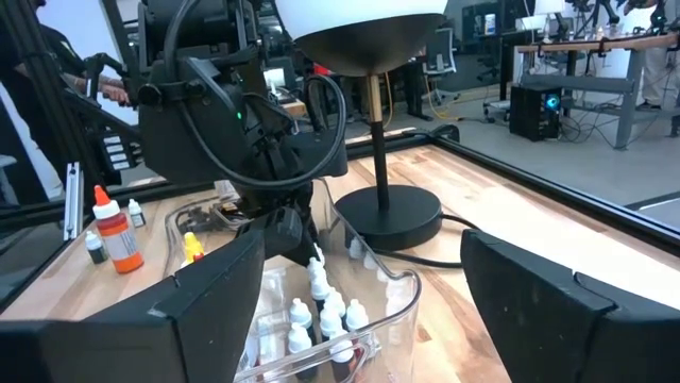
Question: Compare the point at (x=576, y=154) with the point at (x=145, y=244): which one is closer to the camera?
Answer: point at (x=145, y=244)

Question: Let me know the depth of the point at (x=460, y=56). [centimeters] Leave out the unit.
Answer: 416.8

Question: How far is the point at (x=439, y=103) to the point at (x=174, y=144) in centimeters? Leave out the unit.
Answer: 442.9

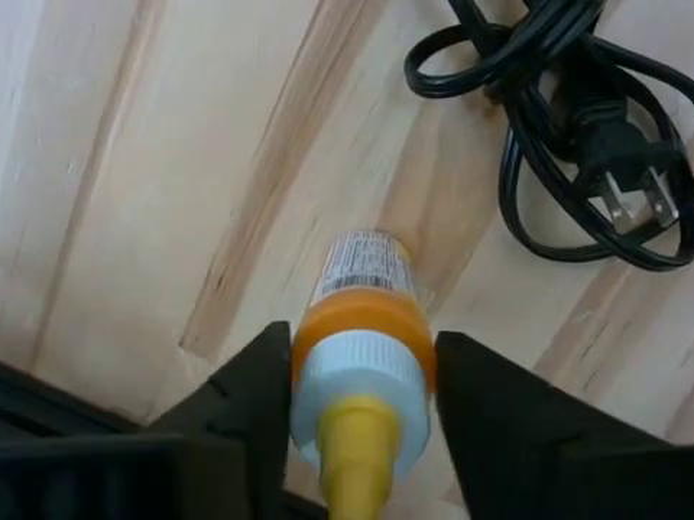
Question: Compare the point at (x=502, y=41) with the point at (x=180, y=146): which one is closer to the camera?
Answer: point at (x=502, y=41)

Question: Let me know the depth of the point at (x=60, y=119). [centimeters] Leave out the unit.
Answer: 17.0

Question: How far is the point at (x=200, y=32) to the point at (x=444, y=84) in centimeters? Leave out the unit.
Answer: 8.7

